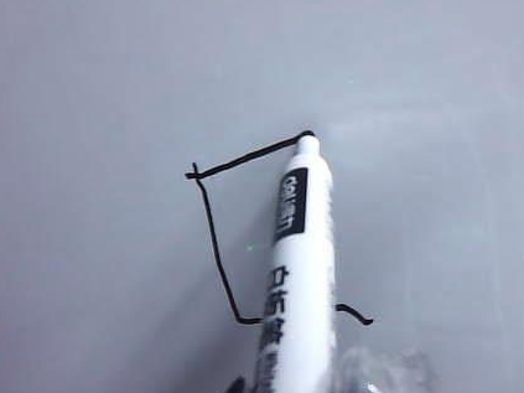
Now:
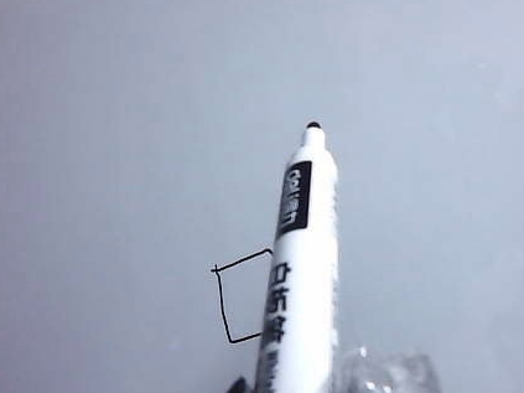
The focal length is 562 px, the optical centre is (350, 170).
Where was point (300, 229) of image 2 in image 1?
moved
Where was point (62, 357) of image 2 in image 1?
out of view
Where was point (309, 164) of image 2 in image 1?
moved
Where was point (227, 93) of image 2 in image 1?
out of view
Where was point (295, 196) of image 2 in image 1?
moved
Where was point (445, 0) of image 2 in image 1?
out of view
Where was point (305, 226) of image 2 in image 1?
moved
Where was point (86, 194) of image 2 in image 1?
out of view
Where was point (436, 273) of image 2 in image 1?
out of view
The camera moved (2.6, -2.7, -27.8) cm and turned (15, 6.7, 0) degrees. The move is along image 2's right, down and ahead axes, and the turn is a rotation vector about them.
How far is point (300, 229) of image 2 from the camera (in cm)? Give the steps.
Match in image 1: it moved, so can't triangulate
Estimated depth ≈ 12.2 cm
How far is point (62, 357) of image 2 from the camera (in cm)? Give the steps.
Match in image 1: out of view, so can't triangulate
Estimated depth ≈ 48.6 cm
